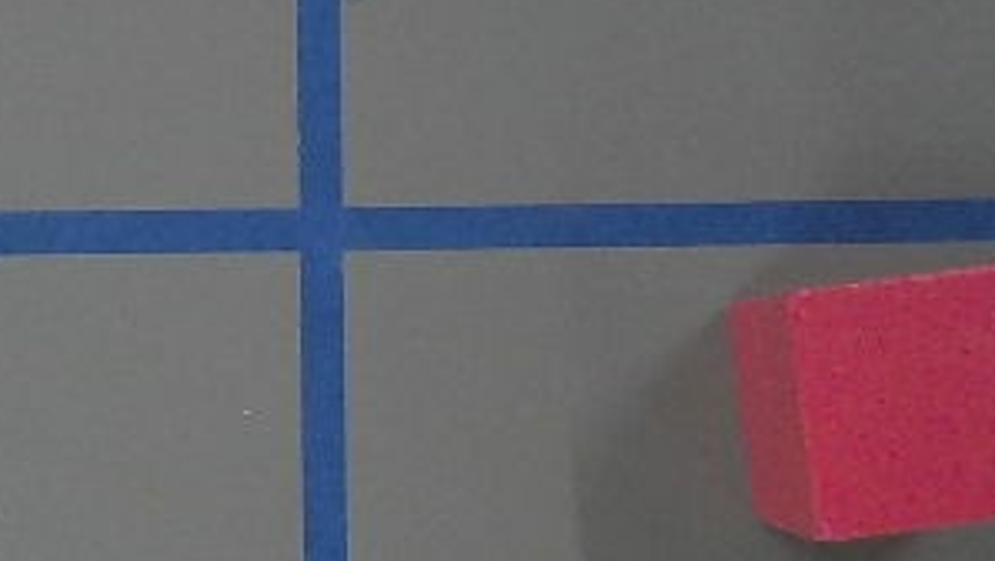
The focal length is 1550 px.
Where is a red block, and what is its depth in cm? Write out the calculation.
Location: (893, 395)
Edges: (878, 283), (909, 528)
Apparent size = sqrt((909 - 878)^2 + (528 - 283)^2) = 247 px
True size ≈ 5.0 cm
Distance = focal length * true size / apparent size = 1550 * 5.0 / 247 = 31.4 cm
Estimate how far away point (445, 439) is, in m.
0.360
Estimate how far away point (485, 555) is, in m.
0.360
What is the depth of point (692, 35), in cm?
36.3
